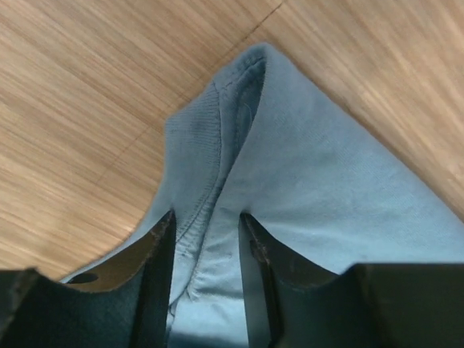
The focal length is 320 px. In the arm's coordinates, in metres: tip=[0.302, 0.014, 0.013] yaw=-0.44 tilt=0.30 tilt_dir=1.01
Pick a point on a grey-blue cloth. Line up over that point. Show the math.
Grey-blue cloth: at (262, 146)
Where the gripper would land: (209, 220)
Error right in the picture ≈ 0.022 m
Error up in the picture ≈ 0.040 m
Picture right, in the arm's axes = (cos(yaw), sin(yaw)) = (cos(-0.44), sin(-0.44)) = (0.905, -0.426)
Picture up, in the arm's axes = (-sin(yaw), cos(yaw)) = (0.426, 0.905)
Move = error right × picture right + error up × picture up = 0.022 × (0.905, -0.426) + 0.040 × (0.426, 0.905) = (0.037, 0.027) m
New position = tip + move = (0.302, 0.014) + (0.037, 0.027) = (0.339, 0.041) m
Distance to move = √(0.037² + 0.027²) = 0.046 m
Lined up to begin with (within 0.02 m)? 0.046 ≥ 0.02, so no
